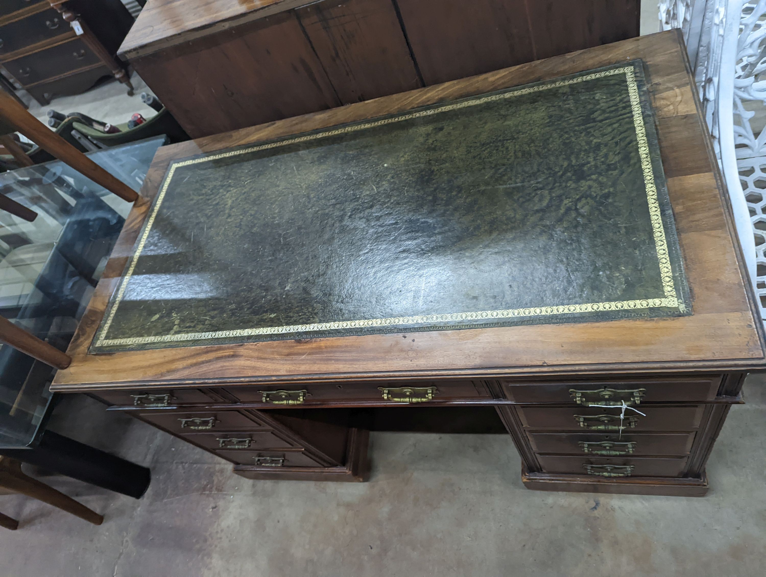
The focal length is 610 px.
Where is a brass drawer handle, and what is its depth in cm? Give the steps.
Position in the image: (608, 395)
Opposite edges: (571, 396), (645, 395)
Apparent size = sqrt((645 - 571)^2 + (396 - 395)^2) = 74 px
Actual size: about 13.0 cm
Distance = focal length * actual size / apparent size = 610 * 13.0 / 74 = 107.2 cm
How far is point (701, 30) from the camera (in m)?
1.266
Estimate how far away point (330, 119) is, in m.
1.514
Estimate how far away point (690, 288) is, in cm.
97.5
